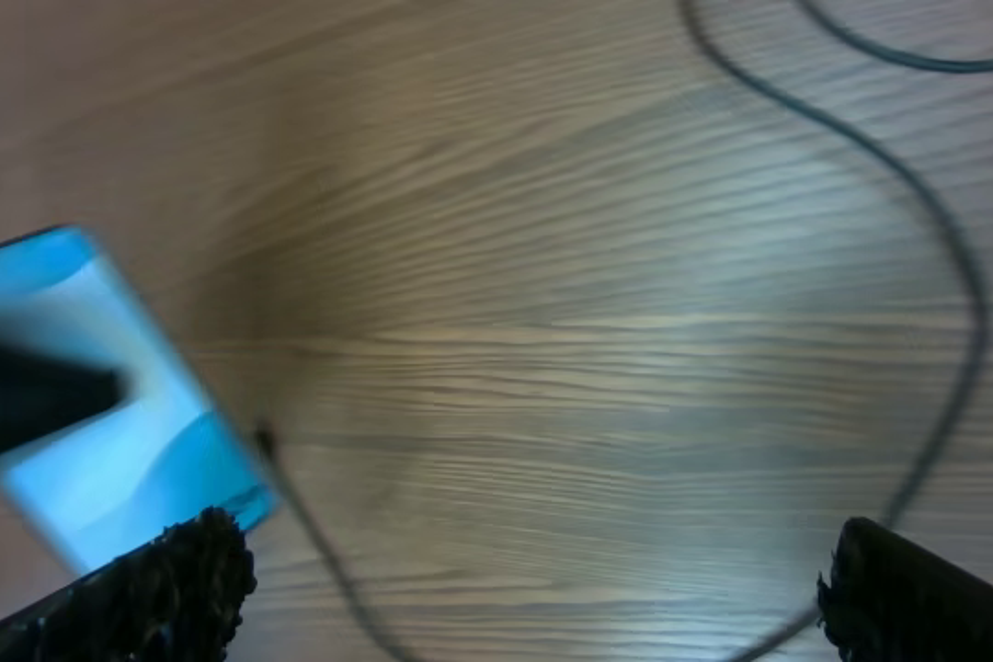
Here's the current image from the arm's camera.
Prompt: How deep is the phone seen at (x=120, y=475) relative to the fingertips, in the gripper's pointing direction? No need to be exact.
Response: roughly 13 centimetres

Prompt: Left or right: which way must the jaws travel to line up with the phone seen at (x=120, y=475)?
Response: left

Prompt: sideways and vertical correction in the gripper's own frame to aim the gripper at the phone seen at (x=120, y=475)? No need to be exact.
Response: 18 centimetres left, 9 centimetres down

